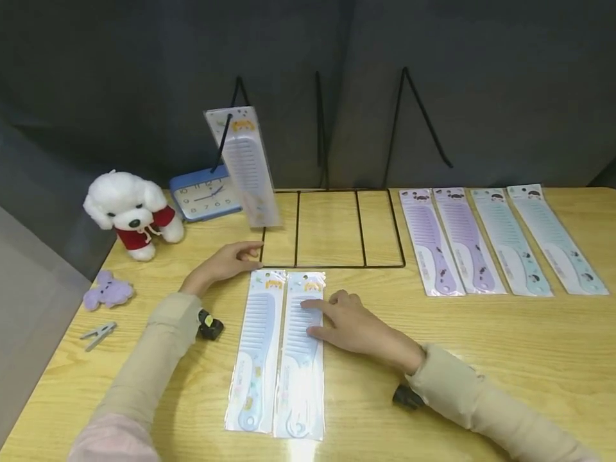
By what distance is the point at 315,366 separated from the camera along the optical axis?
0.44 meters

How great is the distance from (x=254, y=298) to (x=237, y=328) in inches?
2.34

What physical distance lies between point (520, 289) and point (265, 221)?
1.413 ft

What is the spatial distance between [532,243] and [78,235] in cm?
79.4

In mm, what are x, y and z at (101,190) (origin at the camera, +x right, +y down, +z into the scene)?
(-314, -68, 461)

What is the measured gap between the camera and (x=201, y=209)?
2.086ft

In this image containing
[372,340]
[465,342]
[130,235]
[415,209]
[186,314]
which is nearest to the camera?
[372,340]

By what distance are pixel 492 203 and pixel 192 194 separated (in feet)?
1.94

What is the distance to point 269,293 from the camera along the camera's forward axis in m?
0.52

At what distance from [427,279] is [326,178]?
288 mm

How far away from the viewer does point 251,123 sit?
412 millimetres

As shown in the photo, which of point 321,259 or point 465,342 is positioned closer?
point 465,342

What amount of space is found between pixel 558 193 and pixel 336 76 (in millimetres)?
542

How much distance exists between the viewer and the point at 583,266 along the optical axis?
0.54 meters

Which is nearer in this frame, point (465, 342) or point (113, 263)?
point (465, 342)

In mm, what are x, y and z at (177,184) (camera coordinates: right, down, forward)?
(-247, -97, 579)

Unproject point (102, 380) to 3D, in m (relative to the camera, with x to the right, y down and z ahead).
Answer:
(-0.307, 0.249, 0.454)

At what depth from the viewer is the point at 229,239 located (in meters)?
0.62

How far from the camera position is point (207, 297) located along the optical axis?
0.53 m

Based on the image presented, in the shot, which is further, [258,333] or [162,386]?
[258,333]

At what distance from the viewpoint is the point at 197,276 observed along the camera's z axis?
1.546 ft

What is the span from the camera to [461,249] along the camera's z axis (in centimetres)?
56.6

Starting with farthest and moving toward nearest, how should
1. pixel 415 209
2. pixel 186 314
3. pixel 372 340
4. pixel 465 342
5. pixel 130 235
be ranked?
pixel 415 209 > pixel 130 235 > pixel 465 342 > pixel 186 314 > pixel 372 340
